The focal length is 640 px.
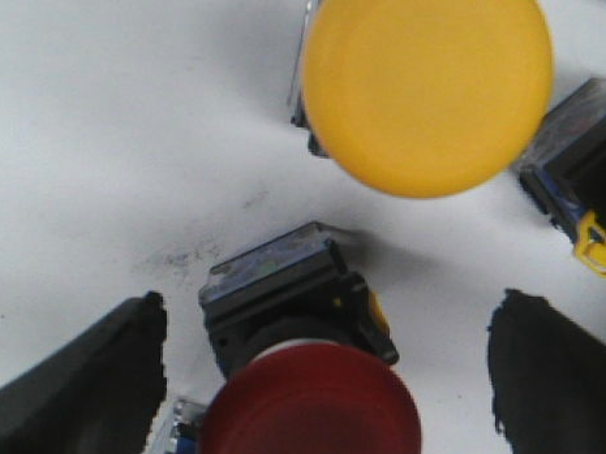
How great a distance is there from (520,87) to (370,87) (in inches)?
0.90

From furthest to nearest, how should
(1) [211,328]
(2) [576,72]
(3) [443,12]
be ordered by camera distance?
(2) [576,72] > (1) [211,328] > (3) [443,12]

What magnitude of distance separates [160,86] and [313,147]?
0.047m

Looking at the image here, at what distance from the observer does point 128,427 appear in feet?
0.352

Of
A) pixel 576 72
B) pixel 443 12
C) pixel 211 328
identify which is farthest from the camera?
pixel 576 72

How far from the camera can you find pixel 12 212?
0.170 m

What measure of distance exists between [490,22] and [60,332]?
14.2 cm

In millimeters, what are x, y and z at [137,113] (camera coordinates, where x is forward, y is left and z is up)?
(165, 42, 29)

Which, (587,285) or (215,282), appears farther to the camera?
(587,285)

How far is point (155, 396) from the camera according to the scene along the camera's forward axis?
0.123m

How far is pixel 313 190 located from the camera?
0.175 meters

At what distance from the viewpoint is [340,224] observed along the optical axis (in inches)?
7.03

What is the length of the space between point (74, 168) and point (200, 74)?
40 mm

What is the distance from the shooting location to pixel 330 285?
0.144 metres

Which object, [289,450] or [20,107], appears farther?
[20,107]

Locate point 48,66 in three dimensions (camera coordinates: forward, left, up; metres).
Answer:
(0.160, 0.063, 0.040)

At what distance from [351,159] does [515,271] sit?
109 millimetres

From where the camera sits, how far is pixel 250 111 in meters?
0.168

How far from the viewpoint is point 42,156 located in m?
0.166

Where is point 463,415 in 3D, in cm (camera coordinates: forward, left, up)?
(19.9, -4.9, -5.8)

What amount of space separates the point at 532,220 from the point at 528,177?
25 mm

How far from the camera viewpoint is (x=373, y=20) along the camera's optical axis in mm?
90

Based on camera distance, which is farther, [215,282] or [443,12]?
[215,282]
